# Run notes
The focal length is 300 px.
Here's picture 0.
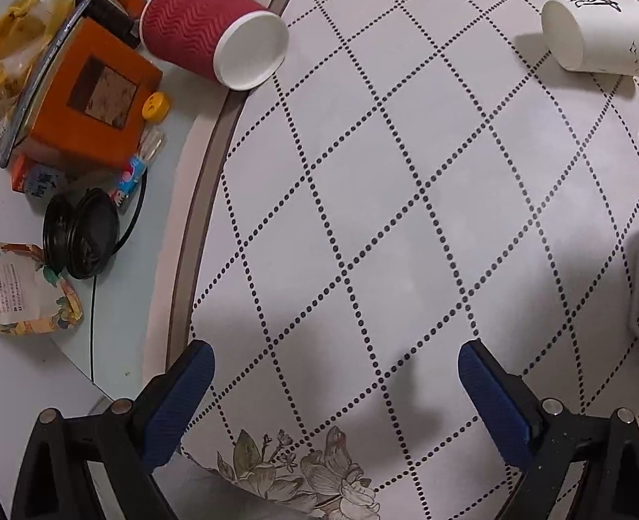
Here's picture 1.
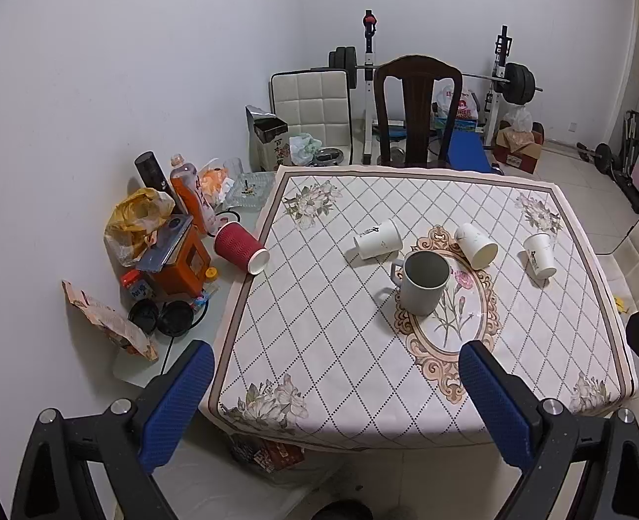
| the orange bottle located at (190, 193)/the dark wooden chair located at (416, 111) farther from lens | the dark wooden chair |
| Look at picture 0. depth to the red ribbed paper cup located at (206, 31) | 14.1 cm |
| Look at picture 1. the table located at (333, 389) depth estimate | 47.8 cm |
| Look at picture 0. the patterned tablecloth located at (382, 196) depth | 16.3 cm |
